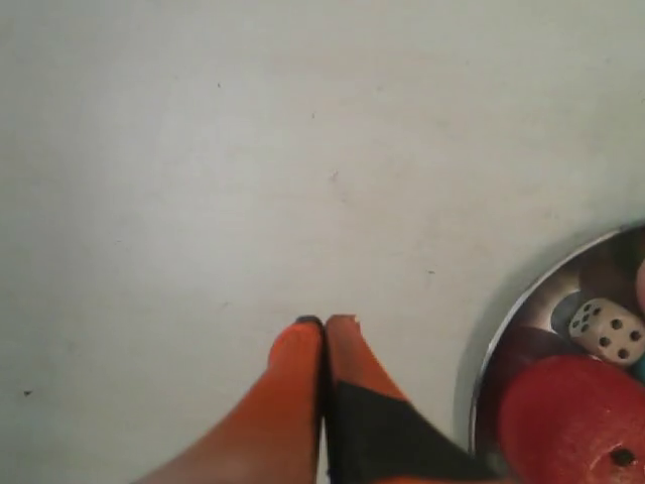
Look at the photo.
The depth at the die at <607, 330> is 27 cm.
Relative to the gripper, the die at <607, 330> is on the right.
